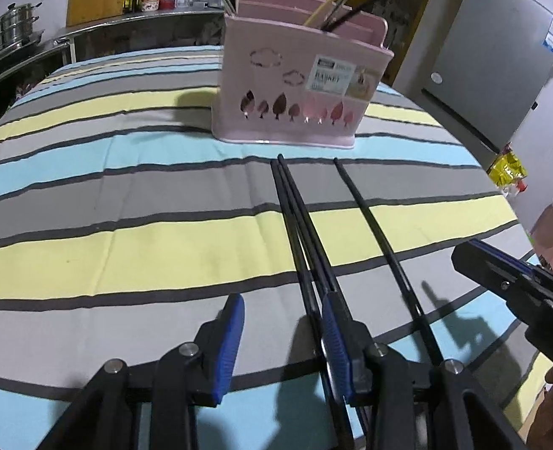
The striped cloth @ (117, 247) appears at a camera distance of 13 centimetres.
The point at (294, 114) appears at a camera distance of 21 centimetres.
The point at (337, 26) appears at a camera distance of 15 centimetres.
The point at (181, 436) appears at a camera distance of 4 centimetres.
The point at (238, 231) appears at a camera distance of 16 centimetres.
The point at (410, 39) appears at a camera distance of 209 centimetres.
